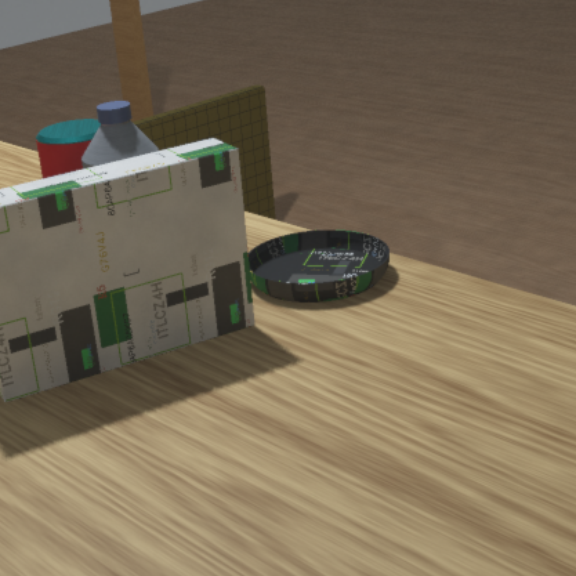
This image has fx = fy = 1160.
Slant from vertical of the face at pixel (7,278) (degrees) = 0 deg
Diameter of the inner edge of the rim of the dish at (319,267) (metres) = 0.12 meters
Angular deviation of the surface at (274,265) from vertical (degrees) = 88 deg
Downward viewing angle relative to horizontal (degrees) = 23 deg
